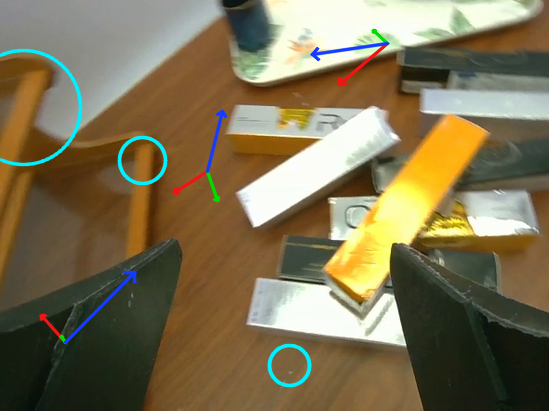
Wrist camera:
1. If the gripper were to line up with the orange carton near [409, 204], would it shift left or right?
right
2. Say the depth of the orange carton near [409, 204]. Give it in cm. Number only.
28.6
